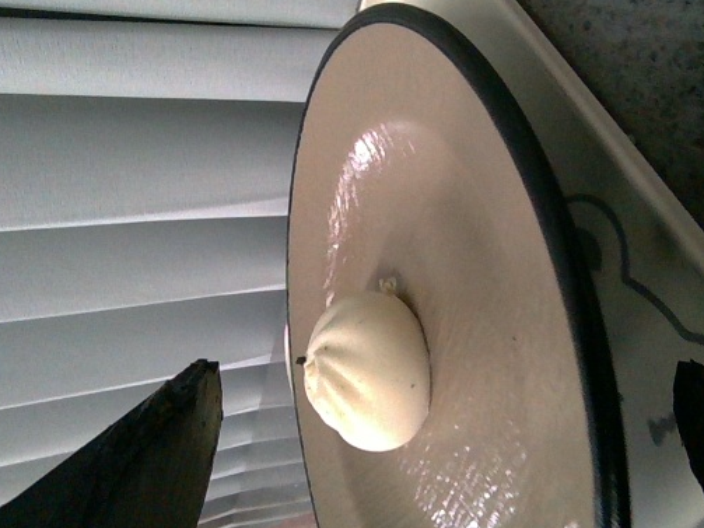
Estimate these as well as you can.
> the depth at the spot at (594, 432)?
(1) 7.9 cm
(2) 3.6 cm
(1) 7.9 cm
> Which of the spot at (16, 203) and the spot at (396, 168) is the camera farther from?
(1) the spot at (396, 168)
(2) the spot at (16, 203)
(2) the spot at (16, 203)
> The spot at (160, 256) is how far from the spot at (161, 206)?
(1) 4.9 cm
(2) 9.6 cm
(2) 9.6 cm
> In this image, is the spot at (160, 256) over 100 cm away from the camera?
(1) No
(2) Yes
(1) No
